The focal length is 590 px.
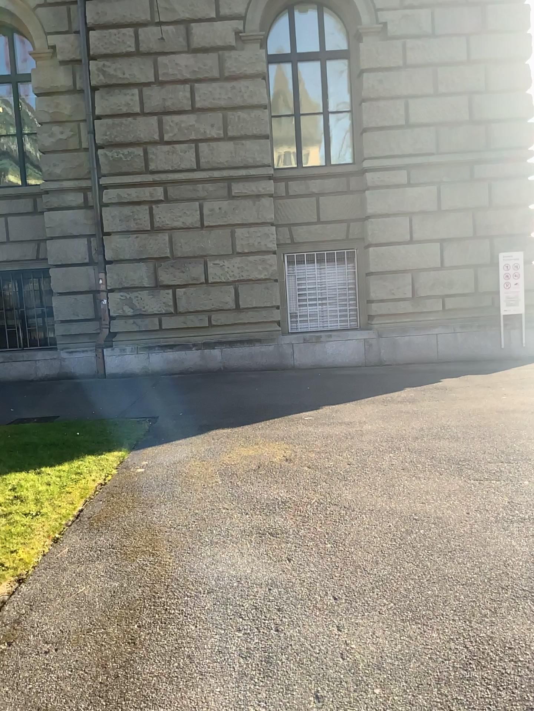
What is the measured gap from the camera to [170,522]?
3727 mm

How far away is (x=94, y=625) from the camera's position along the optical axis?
2.61m

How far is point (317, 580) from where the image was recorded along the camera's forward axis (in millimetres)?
2885

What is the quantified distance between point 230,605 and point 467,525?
1540mm

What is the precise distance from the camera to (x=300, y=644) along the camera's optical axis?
2.40m

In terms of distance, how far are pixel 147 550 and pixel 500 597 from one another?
1851 millimetres

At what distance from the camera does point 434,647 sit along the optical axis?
7.68ft

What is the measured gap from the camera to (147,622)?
260 cm

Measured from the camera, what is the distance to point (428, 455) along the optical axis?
191 inches

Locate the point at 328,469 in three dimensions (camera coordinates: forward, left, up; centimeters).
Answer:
(468, -49, -97)

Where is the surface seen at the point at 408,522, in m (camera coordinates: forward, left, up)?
(3.53, -0.86, -1.05)

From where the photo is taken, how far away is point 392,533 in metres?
3.39

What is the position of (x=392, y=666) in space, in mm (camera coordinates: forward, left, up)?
(2238, -479, -1211)

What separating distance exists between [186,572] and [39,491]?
183 cm

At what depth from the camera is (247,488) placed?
4.32m
